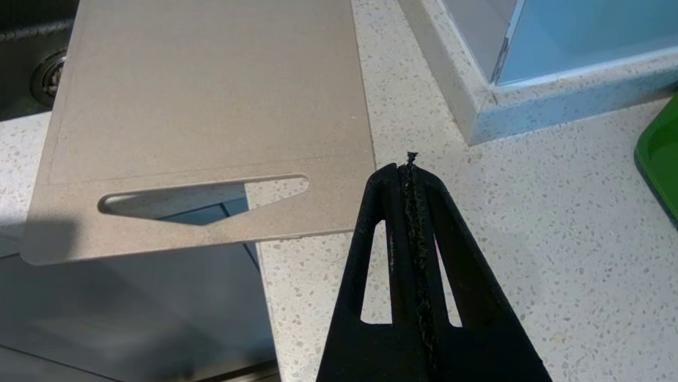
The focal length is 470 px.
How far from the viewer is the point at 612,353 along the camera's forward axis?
0.289 meters

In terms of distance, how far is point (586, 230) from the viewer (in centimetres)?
33.4

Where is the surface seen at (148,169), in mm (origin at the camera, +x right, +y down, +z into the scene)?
(-148, -16, 372)

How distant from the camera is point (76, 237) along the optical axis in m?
0.347

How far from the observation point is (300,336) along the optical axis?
11.75 inches

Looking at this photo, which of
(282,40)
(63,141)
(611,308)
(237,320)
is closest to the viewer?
(611,308)

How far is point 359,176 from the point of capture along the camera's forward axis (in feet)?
1.180

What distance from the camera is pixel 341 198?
35.2 centimetres

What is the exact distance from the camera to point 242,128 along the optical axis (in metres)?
0.386

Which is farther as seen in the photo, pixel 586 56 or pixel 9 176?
pixel 9 176

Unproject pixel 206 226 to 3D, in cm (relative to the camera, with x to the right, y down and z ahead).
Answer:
(-9.7, 2.6, 34.6)

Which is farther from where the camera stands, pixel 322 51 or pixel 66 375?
pixel 66 375

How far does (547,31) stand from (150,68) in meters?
0.323

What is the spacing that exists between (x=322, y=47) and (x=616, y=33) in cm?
23.3

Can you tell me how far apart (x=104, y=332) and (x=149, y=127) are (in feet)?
1.260

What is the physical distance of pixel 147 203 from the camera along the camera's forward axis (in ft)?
1.197

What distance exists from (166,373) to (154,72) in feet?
2.477

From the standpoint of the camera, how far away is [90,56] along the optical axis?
43.0 cm

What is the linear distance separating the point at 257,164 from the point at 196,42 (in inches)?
5.77

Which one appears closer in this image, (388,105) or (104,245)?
(104,245)

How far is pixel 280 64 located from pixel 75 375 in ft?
2.300

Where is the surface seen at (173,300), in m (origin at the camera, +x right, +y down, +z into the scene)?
(-0.203, 0.135, 0.581)

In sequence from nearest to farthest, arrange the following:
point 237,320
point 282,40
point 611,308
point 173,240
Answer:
point 611,308, point 173,240, point 282,40, point 237,320
